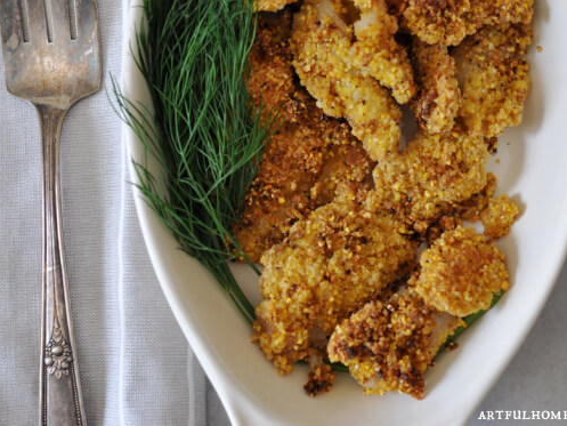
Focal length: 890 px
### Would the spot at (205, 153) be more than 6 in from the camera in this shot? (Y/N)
Y

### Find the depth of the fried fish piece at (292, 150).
approximately 10.0 in

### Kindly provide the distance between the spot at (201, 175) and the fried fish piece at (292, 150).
approximately 1.1 in

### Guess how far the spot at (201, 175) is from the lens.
approximately 10.0 in

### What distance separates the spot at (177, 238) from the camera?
approximately 9.9 in

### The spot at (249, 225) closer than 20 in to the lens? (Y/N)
Y

